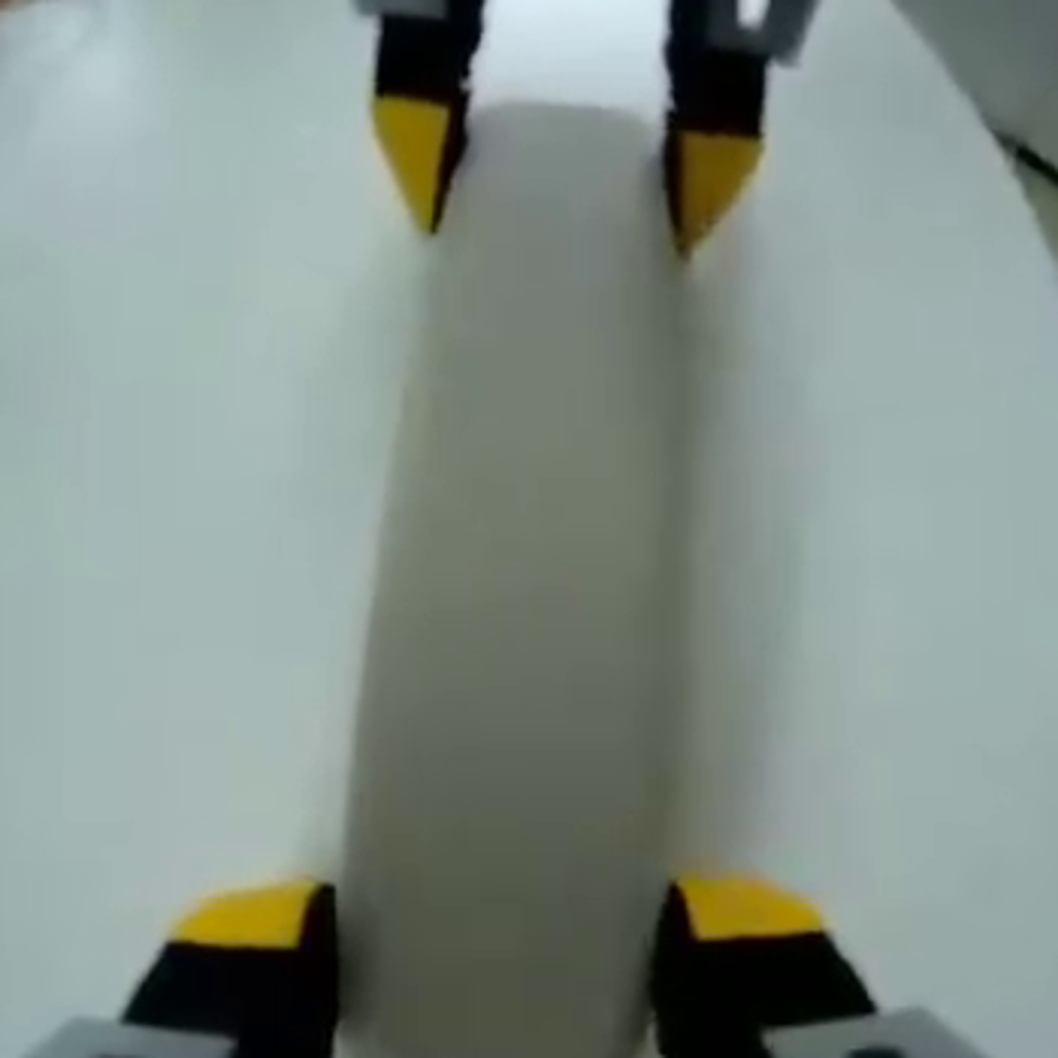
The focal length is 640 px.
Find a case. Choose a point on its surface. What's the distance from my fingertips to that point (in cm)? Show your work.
Where the fingertips would meet: pixel (486, 855), depth ≈ 12.4 cm
Case: pixel (515, 615), depth ≈ 10.5 cm
Ahead = object depth - fingertip depth = 10.5 - 12.4 = -1.9 cm
Right of the fingertips ≈ 0.5 cm
Down from the fingertips ≈ -5.0 cm
Distance = √(ahead² + right² + down²) = √((-1.9)² + 0.5² + (-5.0)²) = 5.4 cm
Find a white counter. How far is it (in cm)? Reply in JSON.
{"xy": [25, 645], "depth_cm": 13.2}
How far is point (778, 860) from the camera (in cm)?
12.3
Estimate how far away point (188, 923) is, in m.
0.08
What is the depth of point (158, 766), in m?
0.13
